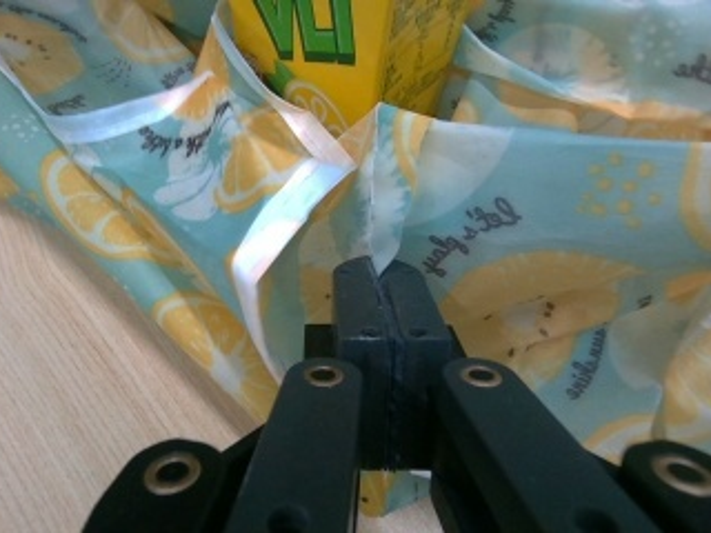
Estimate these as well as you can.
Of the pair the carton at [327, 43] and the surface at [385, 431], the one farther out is the carton at [327, 43].
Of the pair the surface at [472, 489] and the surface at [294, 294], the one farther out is the surface at [294, 294].
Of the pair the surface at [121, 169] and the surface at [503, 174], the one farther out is the surface at [121, 169].
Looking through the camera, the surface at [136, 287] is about 14 cm away.
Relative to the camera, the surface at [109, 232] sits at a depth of 14 cm.
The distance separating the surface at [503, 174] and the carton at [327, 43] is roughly 6 cm.
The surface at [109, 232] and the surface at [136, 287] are 2 cm apart.
